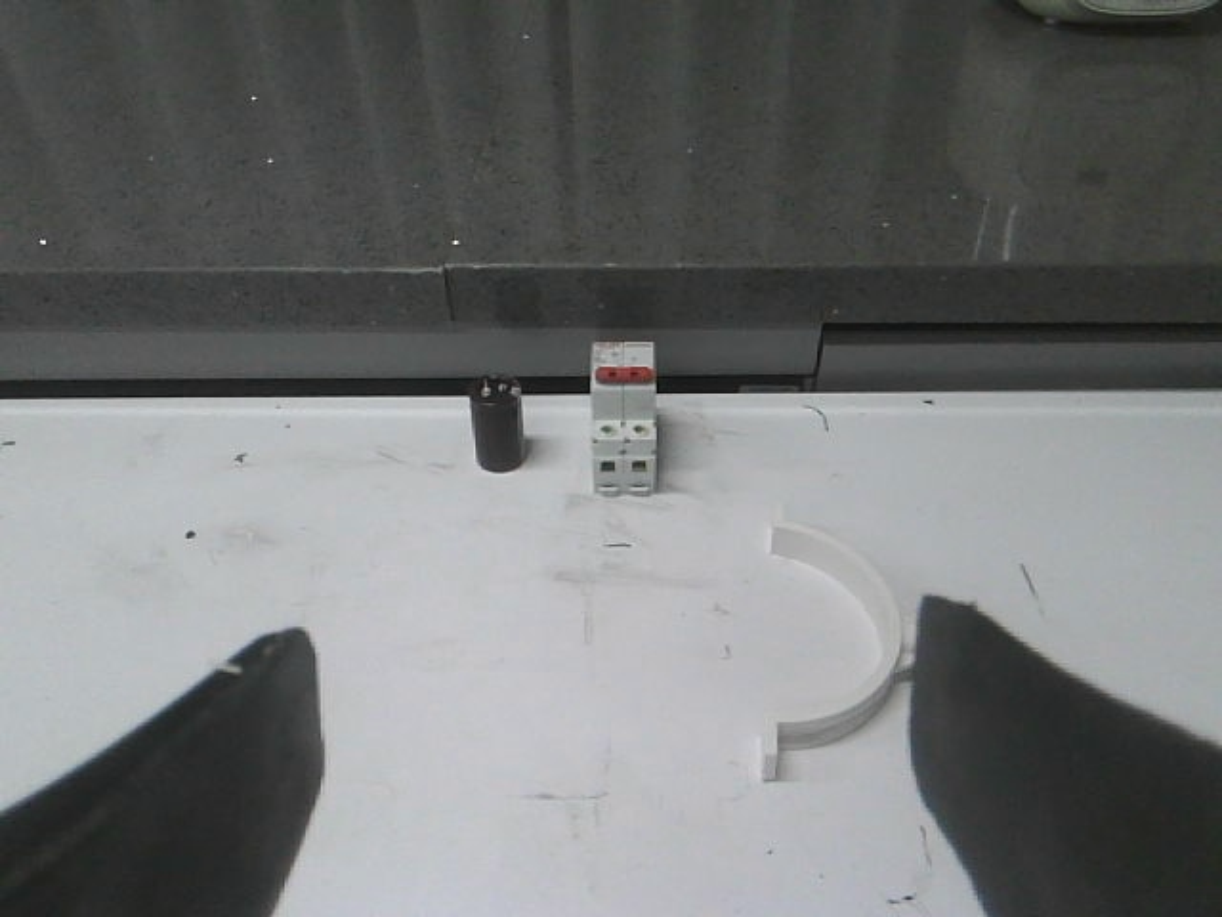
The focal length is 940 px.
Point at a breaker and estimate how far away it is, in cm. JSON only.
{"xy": [621, 363], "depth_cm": 51.1}
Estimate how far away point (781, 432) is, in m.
0.575
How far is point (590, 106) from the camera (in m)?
0.731
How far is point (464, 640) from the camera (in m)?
0.458
